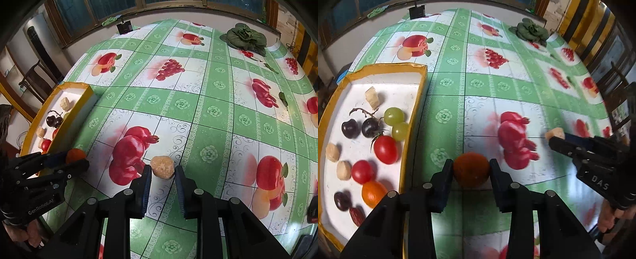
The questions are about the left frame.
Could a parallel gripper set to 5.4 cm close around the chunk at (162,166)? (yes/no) yes
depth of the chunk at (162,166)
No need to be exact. 12 cm.
